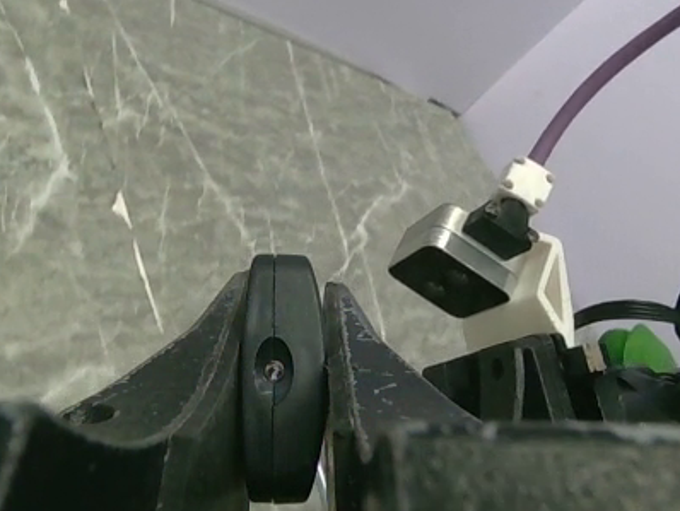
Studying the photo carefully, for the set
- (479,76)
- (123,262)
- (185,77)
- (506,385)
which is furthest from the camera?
(479,76)

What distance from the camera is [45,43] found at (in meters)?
0.442

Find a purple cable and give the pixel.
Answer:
[668,24]

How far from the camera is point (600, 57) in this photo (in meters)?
0.863

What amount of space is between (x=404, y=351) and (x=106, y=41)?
323mm

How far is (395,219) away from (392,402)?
1.810 feet

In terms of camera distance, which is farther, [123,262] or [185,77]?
[185,77]

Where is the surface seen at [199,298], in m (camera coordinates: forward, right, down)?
(0.395, -0.083, 0.025)

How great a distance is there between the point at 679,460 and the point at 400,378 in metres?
0.059

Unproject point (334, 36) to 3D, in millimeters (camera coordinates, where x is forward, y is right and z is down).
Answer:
(791, -7, -263)

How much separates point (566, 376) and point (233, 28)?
1.748 feet

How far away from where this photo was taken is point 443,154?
32.70 inches

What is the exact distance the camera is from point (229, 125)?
0.536 m

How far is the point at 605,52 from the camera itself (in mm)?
860

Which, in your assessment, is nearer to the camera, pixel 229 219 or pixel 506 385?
pixel 506 385

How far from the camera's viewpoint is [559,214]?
2.900ft

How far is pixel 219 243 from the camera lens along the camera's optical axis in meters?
0.439

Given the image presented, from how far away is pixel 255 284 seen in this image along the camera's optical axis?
0.113 metres
